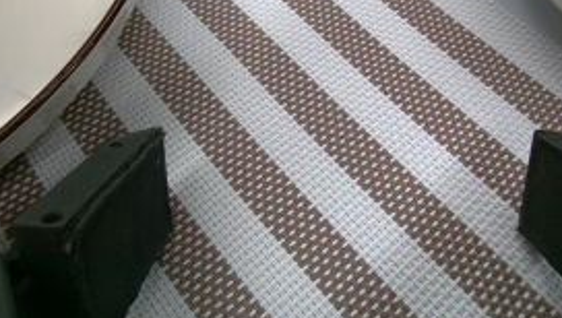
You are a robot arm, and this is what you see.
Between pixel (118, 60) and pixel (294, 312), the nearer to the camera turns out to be pixel (294, 312).
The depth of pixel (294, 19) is 5.0 inches.
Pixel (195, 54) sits 4.8 inches from the camera.
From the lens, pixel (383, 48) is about 4.8 inches away.
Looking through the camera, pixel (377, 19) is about 4.9 inches away.
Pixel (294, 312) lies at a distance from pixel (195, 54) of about 2.8 inches.
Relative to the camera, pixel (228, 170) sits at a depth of 4.2 inches.
